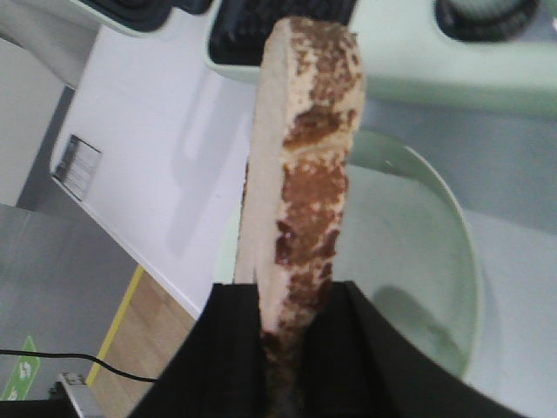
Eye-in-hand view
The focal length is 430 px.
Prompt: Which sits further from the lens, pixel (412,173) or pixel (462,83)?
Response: pixel (412,173)

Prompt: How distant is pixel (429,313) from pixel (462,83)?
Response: 11.6 cm

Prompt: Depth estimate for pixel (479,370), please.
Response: 20.7 cm

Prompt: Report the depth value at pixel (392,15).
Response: 22.2 cm

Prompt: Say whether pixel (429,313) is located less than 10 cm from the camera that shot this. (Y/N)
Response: N

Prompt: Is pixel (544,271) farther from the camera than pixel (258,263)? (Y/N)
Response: Y

